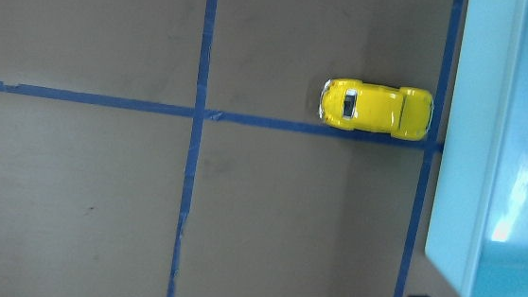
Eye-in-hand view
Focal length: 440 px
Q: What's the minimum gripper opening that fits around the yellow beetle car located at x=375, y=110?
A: 4.4 centimeters.
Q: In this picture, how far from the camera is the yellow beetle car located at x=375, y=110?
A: 40.8 centimeters.
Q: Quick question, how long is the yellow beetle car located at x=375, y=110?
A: 10.8 centimeters.
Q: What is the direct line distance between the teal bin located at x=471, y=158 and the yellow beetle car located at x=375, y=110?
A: 9.3 centimeters.
